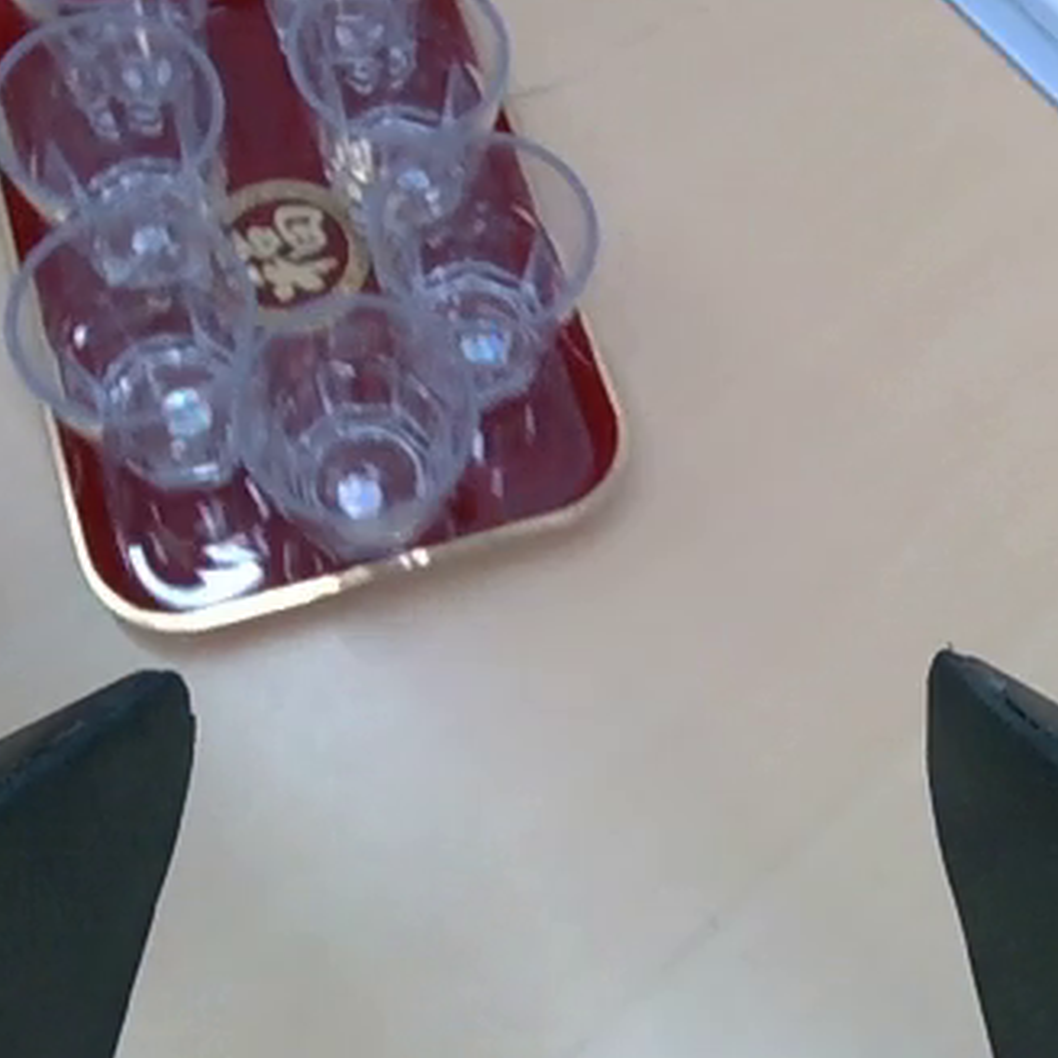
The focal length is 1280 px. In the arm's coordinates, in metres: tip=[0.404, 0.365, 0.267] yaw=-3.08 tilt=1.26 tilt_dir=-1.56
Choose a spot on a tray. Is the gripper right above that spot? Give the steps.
Tray: at (175, 578)
Where the gripper would land: (456, 901)
Offset right in the picture ≈ -0.086 m
Offset up in the picture ≈ 0.089 m
Picture right, in the arm's axes = (cos(yaw), sin(yaw)) = (cos(-3.08), sin(-3.08)) = (-0.998, -0.062)
Picture up, in the arm's axes = (-sin(yaw), cos(yaw)) = (0.062, -0.998)
Move = offset right × picture right + offset up × picture up = -0.086 × (-0.998, -0.062) + 0.089 × (0.062, -0.998) = (0.091, -0.083) m
New position = tip + move = (0.404, 0.365) + (0.091, -0.083) = (0.495, 0.282) m
Distance to move = √(0.091² + (-0.083)²) = 0.123 m
Lined up (within 0.02 m)? 0.123 ≥ 0.02, so no
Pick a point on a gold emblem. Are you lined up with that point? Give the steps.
Gold emblem: at (288, 249)
Where the gripper would land: (456, 901)
Offset right in the picture ≈ -0.063 m
Offset up in the picture ≈ 0.204 m
Picture right, in the arm's axes = (cos(yaw), sin(yaw)) = (cos(-3.08), sin(-3.08)) = (-0.998, -0.062)
Picture up, in the arm's axes = (-sin(yaw), cos(yaw)) = (0.062, -0.998)
Move = offset right × picture right + offset up × picture up = -0.063 × (-0.998, -0.062) + 0.204 × (0.062, -0.998) = (0.076, -0.200) m
New position = tip + move = (0.404, 0.365) + (0.076, -0.200) = (0.480, 0.165) m
Distance to move = √(0.076² + (-0.200)²) = 0.214 m
Lined up (within 0.02 m)? 0.214 ≥ 0.02, so no
